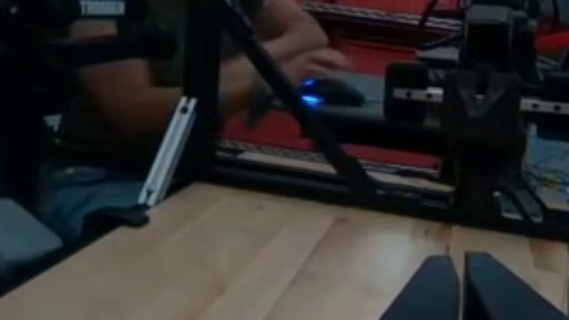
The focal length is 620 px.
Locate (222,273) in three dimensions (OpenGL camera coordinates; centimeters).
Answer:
(-5.2, -10.1, -55.9)

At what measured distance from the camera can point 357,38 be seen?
119.06 inches

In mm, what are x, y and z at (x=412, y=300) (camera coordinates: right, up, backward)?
(18, -19, -84)

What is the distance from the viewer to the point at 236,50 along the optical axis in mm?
833

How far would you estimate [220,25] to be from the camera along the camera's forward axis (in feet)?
2.521

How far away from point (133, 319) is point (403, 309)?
0.428 meters

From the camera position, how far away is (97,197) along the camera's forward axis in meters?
0.727

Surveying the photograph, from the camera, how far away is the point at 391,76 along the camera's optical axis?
61.1 cm

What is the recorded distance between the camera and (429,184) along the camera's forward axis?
2.659ft

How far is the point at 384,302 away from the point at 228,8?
41.0 cm

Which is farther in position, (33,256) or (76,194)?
(76,194)

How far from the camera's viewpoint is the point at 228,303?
505mm

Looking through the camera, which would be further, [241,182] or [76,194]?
[241,182]

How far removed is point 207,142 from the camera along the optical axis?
0.807 metres

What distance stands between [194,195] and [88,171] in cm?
16.6

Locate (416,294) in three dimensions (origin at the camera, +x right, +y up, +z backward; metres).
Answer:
(0.019, -0.019, -0.086)

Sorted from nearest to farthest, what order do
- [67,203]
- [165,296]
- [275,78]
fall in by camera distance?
1. [165,296]
2. [67,203]
3. [275,78]

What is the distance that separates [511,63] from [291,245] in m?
0.282

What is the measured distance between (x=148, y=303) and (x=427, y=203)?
371mm

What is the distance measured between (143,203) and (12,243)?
15.5cm

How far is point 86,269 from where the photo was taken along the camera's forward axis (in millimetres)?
554

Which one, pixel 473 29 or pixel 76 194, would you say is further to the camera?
pixel 76 194

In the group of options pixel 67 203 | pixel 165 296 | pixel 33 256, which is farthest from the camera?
pixel 67 203
